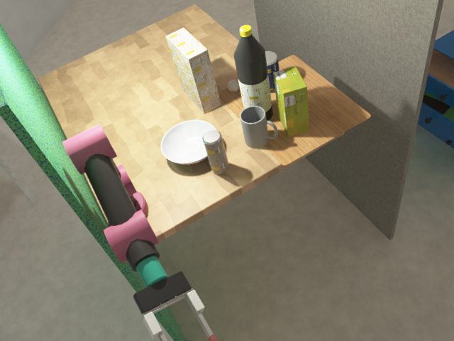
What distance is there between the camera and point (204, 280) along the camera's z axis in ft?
6.895

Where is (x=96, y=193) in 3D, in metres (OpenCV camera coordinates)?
(-0.287, 0.051, 0.981)

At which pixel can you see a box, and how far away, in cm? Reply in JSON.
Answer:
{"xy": [194, 69], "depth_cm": 132.5}

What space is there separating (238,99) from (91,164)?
2.088 feet

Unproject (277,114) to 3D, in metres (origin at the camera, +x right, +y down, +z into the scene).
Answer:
(0.159, -0.174, 1.395)

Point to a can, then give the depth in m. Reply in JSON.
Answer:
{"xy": [216, 151], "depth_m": 1.205}

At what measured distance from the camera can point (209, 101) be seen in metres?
1.434

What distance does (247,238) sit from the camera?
2206 mm

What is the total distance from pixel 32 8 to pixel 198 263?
2.742 m

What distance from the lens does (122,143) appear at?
56.52 inches

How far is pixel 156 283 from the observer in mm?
909

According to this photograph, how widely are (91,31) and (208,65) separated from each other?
2.762m

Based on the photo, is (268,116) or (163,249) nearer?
(268,116)

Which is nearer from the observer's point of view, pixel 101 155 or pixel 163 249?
pixel 101 155

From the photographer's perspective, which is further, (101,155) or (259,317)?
(259,317)

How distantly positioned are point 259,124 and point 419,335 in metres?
1.168

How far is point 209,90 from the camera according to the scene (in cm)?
140.6

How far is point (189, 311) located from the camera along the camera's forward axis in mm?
2016

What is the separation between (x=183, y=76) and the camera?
144.8cm
